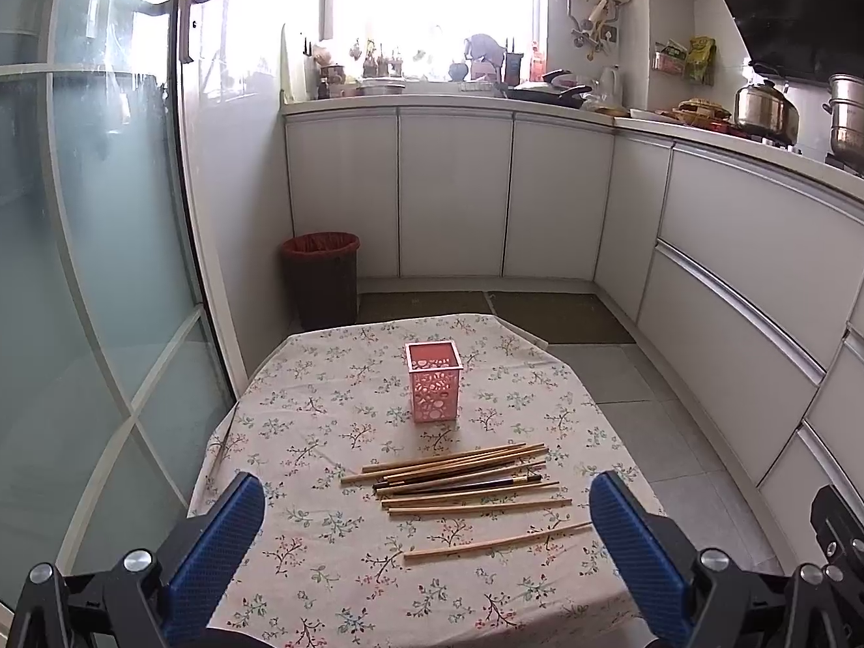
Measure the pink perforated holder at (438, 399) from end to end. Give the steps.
Real span ≈ 12.2 cm
Endpoints: (433, 342), (437, 420)
Apparent span = √((437 − 433)² + (420 − 342)²) = 78 px
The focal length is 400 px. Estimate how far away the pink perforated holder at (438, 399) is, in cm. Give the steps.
Depth = focal length × real span ÷ apparent span = 400 × 12.2 ÷ 78 = 62.6 cm
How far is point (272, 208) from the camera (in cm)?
115.1
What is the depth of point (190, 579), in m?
0.068
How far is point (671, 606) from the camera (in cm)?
6.2
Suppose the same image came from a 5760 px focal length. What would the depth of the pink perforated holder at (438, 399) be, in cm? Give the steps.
Depth = focal length × real span ÷ apparent span = 5760 × 12.2 ÷ 78 = 900.9 cm
